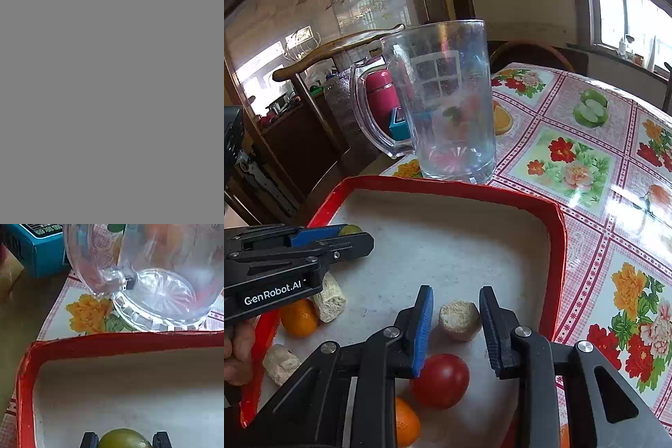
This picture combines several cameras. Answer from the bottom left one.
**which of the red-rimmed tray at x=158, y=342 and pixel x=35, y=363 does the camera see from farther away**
red-rimmed tray at x=158, y=342

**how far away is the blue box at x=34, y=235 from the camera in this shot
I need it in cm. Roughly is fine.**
19

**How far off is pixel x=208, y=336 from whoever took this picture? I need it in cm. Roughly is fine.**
15

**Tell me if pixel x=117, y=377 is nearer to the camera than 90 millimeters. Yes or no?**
no

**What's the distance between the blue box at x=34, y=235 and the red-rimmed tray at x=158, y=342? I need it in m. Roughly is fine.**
0.13

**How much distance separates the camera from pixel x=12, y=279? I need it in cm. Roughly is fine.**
25

